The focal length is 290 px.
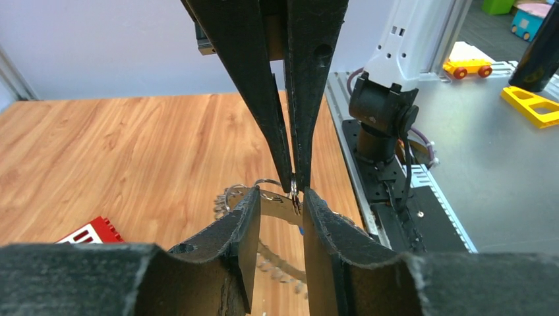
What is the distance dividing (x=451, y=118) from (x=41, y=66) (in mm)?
918

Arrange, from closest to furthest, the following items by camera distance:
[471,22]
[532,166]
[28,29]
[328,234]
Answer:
1. [328,234]
2. [532,166]
3. [28,29]
4. [471,22]

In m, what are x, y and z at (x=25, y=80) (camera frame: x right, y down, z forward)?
(-0.621, -0.192, 0.674)

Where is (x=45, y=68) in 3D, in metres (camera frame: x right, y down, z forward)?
(-0.561, -0.216, 0.661)

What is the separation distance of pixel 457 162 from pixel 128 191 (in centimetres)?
54.4

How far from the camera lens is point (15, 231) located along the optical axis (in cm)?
39.5

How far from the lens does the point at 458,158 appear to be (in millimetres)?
490

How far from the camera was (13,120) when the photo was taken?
1.931 ft

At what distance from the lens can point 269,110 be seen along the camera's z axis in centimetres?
12.4

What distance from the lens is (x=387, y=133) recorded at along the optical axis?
0.401 m

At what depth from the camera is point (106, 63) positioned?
0.664 m

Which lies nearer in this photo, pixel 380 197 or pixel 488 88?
pixel 380 197

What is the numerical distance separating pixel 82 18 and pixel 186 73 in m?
0.228

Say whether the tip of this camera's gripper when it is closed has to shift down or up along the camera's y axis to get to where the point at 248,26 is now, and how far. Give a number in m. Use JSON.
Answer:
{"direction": "up", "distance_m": 0.062}

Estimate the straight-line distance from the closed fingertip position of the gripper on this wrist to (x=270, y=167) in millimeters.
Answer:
332

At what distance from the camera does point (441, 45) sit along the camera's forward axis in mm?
663

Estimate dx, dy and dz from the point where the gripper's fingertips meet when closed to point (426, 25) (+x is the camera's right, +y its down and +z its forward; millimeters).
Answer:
(170, -178, 185)

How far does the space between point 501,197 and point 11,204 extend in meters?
0.744

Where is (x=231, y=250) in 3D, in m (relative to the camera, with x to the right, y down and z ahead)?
(-0.014, 0.023, 0.074)

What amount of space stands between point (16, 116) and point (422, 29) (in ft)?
2.568

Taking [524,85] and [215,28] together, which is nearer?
[215,28]

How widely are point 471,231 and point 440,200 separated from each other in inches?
2.25

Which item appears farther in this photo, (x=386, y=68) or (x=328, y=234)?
(x=386, y=68)

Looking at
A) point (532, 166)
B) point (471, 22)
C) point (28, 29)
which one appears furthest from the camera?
point (471, 22)

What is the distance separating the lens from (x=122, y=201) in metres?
0.432

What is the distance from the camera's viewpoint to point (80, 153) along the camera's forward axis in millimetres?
510

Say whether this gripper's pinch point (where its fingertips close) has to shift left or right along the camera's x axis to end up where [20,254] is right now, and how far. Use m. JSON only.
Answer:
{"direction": "left", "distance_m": 0.030}
